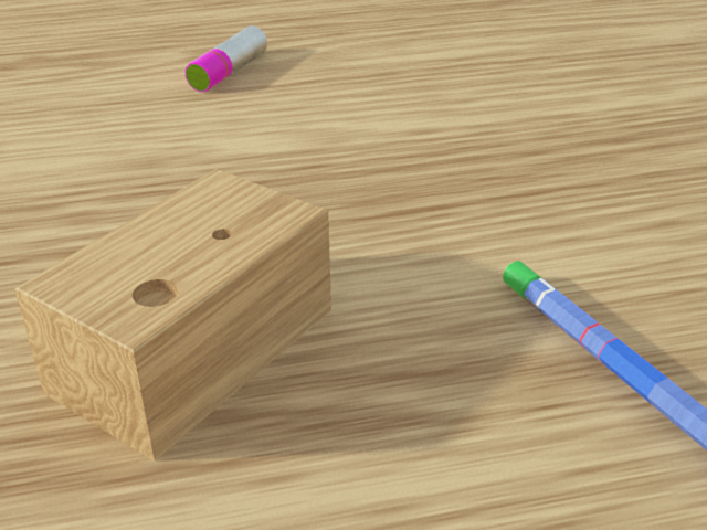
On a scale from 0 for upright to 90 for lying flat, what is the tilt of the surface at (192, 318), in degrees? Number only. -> 0
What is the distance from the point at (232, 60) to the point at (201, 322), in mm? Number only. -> 222
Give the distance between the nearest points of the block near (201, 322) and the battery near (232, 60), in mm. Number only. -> 135
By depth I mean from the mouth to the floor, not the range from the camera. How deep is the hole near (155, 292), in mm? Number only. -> 4
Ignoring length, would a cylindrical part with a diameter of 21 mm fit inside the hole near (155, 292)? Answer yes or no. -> No.
